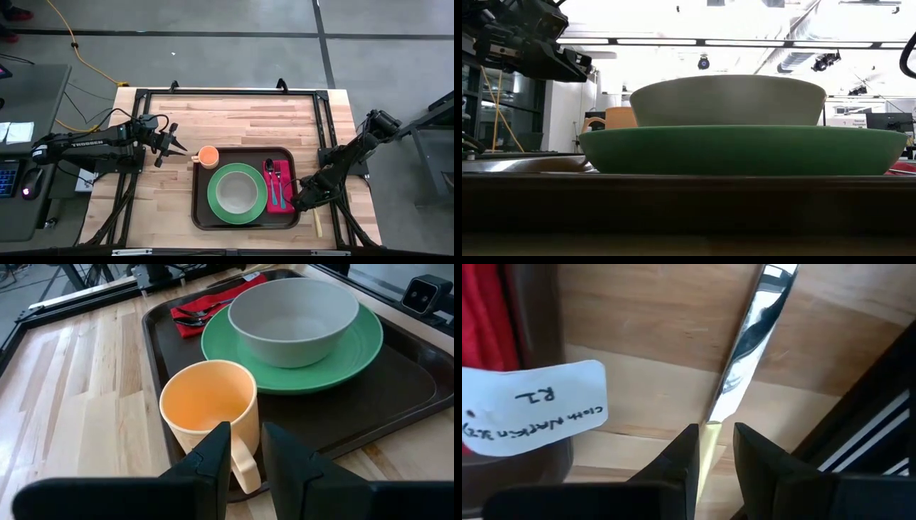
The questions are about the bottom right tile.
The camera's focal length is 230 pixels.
- In this picture, how far from the camera is the white paper tag seen at (533, 406)? A rough figure will do. Don't use digits.
- seven centimetres
- Ranking the spot at pixel (789, 314) and the spot at pixel (904, 453) by distance from the camera, which comes out farther?
- the spot at pixel (904, 453)
- For my depth test, please say which of the spot at pixel (517, 383) and the spot at pixel (871, 460) is the farther object.
- the spot at pixel (871, 460)
- Would you say the spot at pixel (572, 282) sits under 10 centimetres away from the camera? Yes or no?
- yes
- Please tell me the depth of the spot at pixel (651, 410) as seen from the camera. A rough figure will do. Don't use digits.
- twelve centimetres
